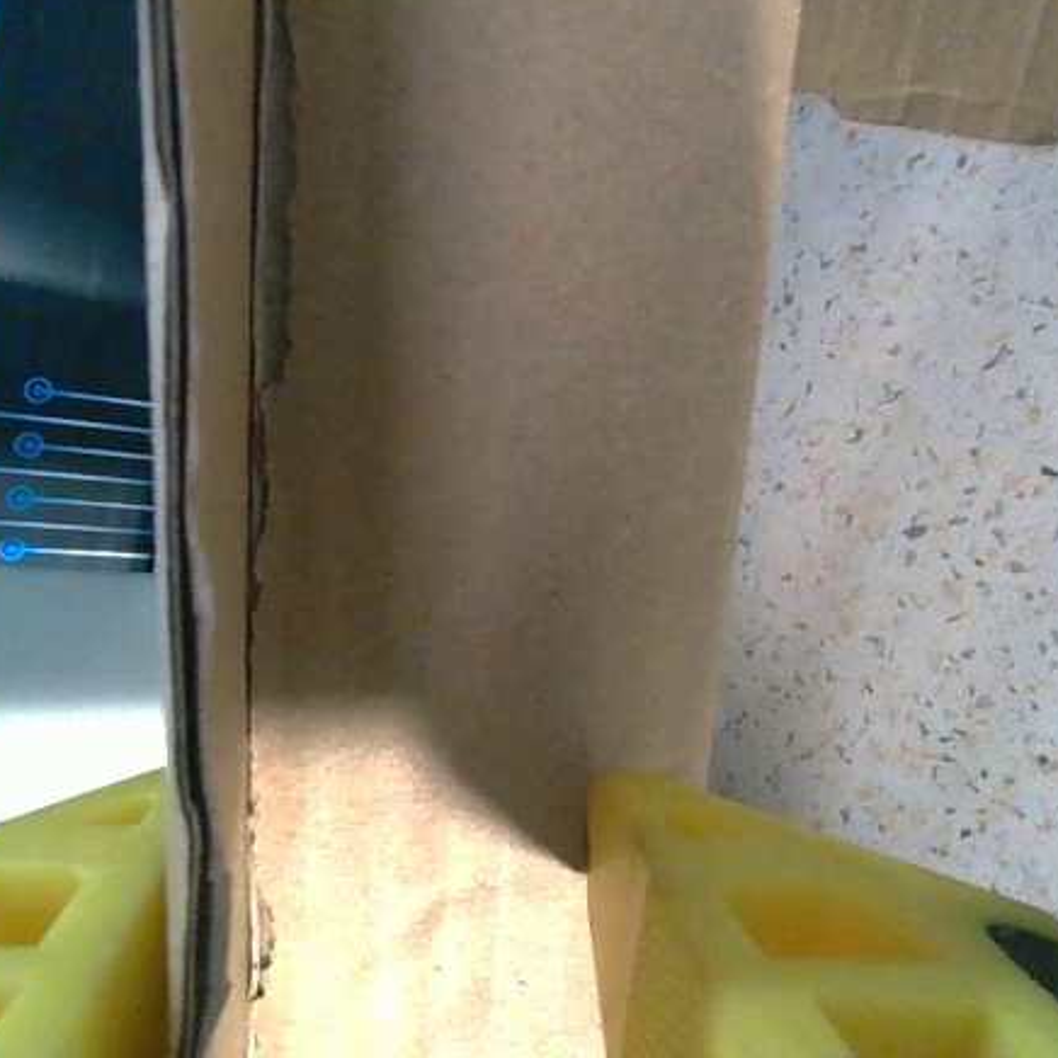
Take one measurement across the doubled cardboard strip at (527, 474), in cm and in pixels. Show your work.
Real span: about 4.5 cm
Edge pixels: (271, 460), (739, 487)
Span in the image = sqrt((739 - 271)^2 + (487 - 460)^2) = 469 px
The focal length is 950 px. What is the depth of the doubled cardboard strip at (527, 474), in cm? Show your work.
Distance = focal length * real span / span in the image = 950 * 4.5 / 469 = 9.1 cm
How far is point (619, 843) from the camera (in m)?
0.08
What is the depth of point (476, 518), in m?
0.09
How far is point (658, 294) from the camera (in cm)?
8.7
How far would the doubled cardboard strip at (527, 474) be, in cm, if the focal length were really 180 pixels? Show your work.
Distance = focal length * real span / span in the image = 180 * 4.5 / 469 = 1.7 cm
